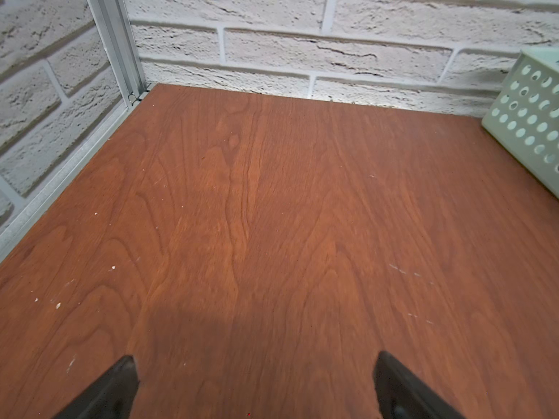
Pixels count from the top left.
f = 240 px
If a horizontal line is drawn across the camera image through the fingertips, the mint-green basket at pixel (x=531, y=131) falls above it.
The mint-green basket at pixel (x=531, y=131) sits 10.6 inches from the camera.
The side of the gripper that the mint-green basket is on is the right.
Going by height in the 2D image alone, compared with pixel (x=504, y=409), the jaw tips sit higher.
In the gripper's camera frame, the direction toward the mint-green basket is up.
